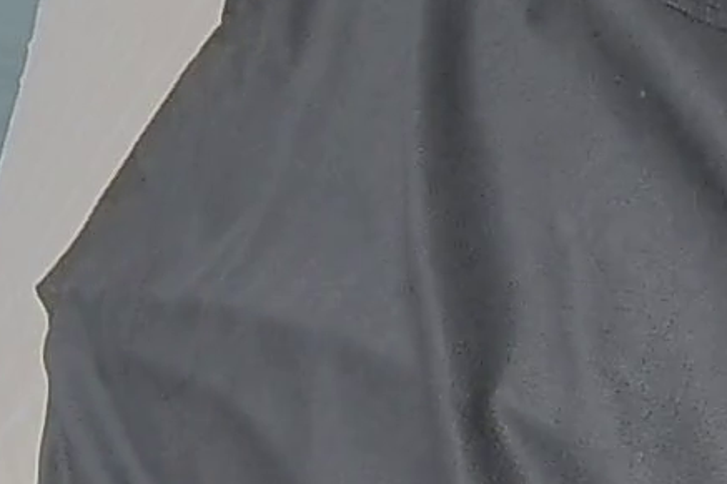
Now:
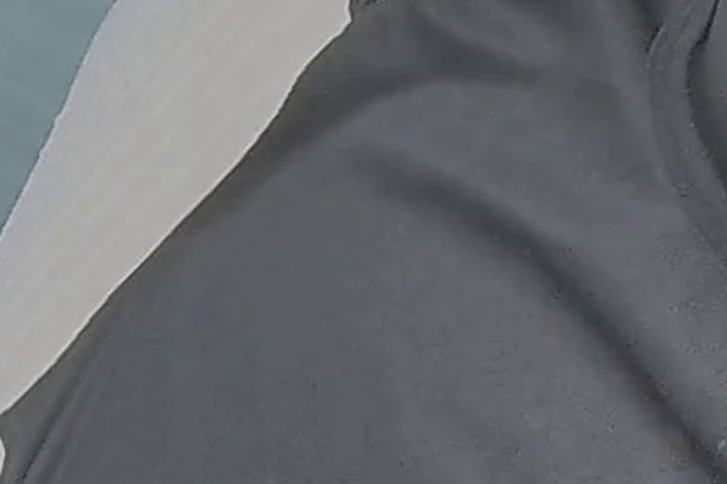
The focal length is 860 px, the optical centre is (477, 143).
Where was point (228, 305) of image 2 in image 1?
[226, 179]
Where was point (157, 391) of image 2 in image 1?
[174, 274]
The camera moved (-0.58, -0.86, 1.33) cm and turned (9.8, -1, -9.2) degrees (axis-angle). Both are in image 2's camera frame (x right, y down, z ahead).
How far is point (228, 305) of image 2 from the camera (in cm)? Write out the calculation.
Match in image 1: (226, 179)
Lens distortion: too large to triangulate
Depth: about 39.4 cm
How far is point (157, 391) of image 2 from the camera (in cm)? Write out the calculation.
Match in image 1: (174, 274)
Lens distortion: too large to triangulate
Depth: about 40.3 cm
